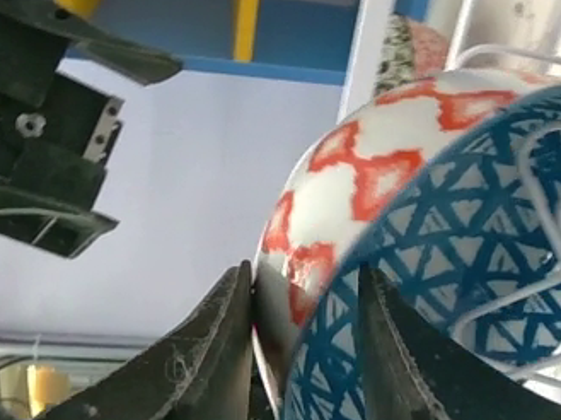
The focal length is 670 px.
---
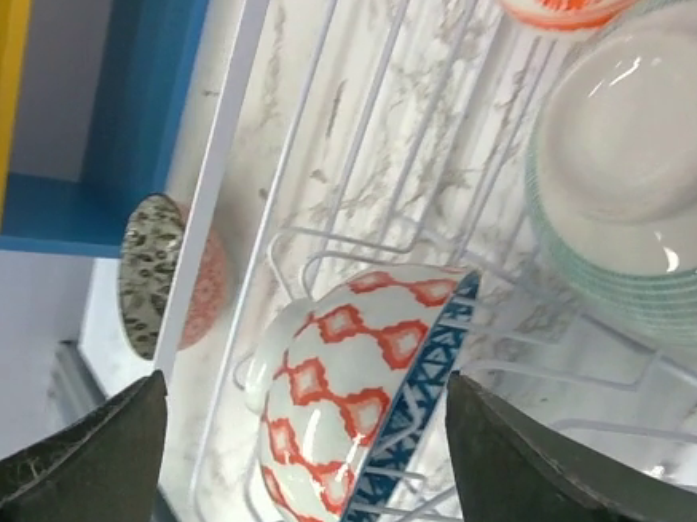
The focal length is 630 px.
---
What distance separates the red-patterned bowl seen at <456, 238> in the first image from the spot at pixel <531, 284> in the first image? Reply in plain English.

Approximately 1.2 inches.

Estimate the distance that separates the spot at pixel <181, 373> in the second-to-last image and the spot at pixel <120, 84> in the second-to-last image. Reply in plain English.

I get 27.0 inches.

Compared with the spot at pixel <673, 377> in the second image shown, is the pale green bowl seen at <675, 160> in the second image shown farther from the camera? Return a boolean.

False

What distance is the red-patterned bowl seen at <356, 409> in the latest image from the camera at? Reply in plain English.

Approximately 6.8 inches.

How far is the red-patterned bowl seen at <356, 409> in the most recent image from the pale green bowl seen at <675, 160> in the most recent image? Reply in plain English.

Close to 4.0 inches.

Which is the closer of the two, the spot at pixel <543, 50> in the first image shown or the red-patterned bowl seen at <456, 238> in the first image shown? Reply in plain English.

The red-patterned bowl seen at <456, 238> in the first image shown, it seems.

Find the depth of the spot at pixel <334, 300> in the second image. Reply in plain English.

8.0 inches or so.

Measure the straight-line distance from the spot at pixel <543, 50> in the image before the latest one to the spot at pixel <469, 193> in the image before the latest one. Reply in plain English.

About 7.5 inches.

